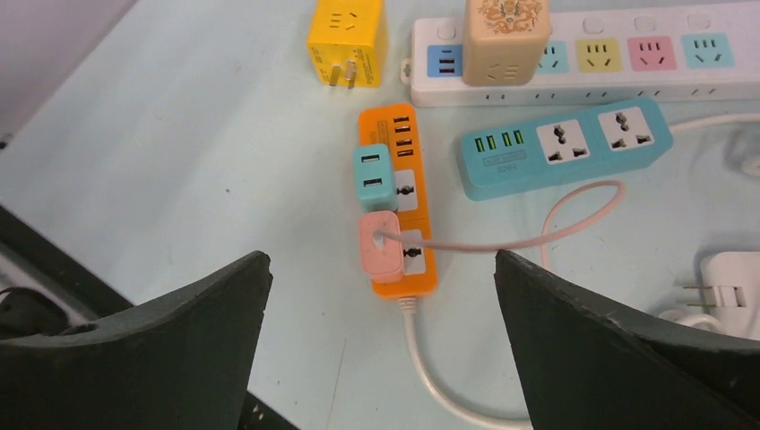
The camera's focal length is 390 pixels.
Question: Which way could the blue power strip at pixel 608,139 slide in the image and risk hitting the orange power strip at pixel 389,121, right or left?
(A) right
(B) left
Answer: B

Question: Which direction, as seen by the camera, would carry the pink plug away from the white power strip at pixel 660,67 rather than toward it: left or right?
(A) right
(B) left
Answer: B

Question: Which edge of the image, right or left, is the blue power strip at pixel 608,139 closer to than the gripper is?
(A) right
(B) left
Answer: A

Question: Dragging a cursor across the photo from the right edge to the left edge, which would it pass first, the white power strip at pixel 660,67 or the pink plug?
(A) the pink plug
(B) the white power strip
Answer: B

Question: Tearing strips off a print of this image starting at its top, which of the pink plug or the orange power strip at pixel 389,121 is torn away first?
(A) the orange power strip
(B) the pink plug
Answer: A

